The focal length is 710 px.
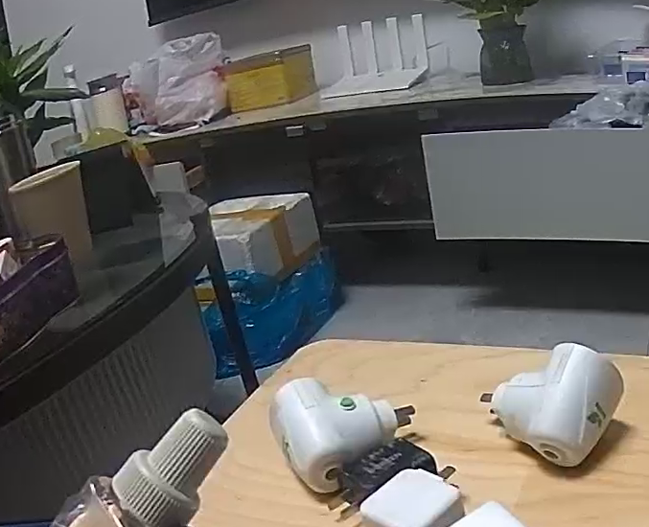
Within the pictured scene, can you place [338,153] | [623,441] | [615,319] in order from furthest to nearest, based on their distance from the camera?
1. [338,153]
2. [615,319]
3. [623,441]

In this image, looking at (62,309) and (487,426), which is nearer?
(487,426)

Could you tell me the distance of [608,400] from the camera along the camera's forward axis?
367mm

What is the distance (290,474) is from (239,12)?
1.672m

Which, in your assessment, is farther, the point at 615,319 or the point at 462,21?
the point at 462,21

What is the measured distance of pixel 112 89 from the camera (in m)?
1.804

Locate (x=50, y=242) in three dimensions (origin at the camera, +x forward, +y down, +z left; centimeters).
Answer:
(68.6, -3.3, 27.7)

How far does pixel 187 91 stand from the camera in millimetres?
1683

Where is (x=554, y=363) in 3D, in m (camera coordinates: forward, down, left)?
(0.377, 0.054, -0.126)

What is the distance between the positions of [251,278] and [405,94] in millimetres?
511

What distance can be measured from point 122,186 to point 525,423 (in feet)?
2.174

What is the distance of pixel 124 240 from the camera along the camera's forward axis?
0.830m

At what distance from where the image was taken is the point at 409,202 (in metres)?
1.542

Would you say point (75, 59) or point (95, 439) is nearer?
point (95, 439)

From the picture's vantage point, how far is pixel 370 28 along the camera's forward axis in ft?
5.511

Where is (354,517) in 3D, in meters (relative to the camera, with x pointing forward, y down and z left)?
(0.375, 0.138, -0.014)

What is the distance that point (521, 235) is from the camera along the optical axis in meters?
1.262

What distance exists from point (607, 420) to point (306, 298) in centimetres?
112.5

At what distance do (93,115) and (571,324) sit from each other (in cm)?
133.6

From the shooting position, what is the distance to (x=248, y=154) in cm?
162.3

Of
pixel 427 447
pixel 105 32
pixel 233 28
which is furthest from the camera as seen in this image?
pixel 105 32

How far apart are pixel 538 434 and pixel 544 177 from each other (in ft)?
2.960

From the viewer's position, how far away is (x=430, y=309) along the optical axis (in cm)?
149.3
